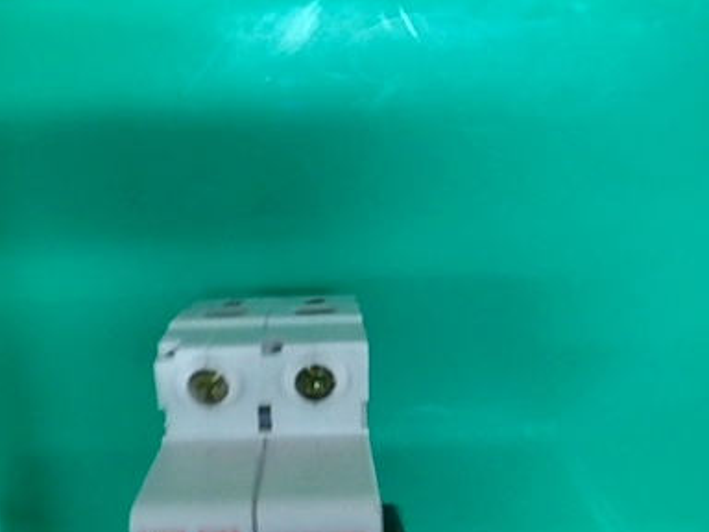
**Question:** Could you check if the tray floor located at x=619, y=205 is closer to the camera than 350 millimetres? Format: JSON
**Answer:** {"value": true}

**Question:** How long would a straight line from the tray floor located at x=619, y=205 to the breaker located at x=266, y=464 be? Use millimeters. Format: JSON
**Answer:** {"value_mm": 102}

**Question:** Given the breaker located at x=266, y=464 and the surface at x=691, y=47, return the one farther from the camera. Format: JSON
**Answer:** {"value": "surface at x=691, y=47"}

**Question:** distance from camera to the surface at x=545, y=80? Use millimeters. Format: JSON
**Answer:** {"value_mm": 158}

